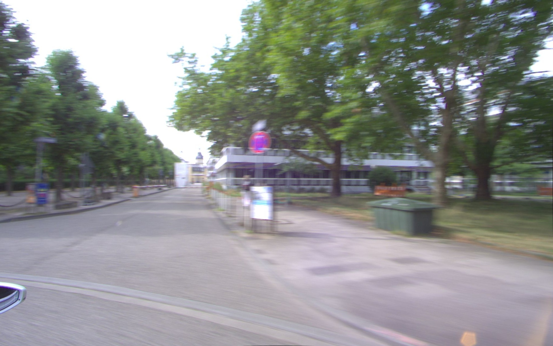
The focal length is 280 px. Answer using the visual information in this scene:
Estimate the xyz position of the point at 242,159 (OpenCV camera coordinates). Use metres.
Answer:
(-4.29, -2.21, 35.33)

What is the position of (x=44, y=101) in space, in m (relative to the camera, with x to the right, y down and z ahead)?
(-11.67, -3.72, 14.21)

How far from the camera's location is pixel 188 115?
1647 centimetres

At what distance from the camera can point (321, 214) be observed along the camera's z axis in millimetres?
12621

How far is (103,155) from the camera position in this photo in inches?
999

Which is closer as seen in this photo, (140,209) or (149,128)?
(140,209)

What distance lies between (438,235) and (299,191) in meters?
29.7

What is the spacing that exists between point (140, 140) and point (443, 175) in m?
32.1

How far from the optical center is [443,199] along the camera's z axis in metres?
12.0

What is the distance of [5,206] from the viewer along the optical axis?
573 inches

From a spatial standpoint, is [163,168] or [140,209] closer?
[140,209]

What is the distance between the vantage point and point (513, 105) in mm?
20475

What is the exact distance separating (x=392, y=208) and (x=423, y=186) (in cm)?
3621

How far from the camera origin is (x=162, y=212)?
13491 millimetres

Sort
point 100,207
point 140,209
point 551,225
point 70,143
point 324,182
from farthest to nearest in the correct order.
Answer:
point 324,182, point 70,143, point 100,207, point 140,209, point 551,225

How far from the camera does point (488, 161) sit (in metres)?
18.8

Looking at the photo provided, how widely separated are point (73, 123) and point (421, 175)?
43.3 metres

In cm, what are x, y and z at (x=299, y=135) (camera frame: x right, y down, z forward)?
(196, -360, 2492)

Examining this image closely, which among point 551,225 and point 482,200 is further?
point 482,200

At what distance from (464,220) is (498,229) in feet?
3.67

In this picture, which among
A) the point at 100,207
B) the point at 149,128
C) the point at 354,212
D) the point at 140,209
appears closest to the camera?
the point at 354,212

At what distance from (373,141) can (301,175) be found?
2882 centimetres

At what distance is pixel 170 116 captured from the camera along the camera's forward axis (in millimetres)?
16634
